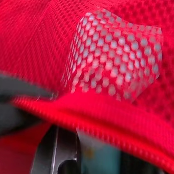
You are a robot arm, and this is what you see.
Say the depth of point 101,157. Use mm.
about 67 mm

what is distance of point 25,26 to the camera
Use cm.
about 13.2 cm

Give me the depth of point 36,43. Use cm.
about 12.0 cm

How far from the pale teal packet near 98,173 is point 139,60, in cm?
about 4.5 cm

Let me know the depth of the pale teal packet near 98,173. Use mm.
about 68 mm

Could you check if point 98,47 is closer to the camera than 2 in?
nope

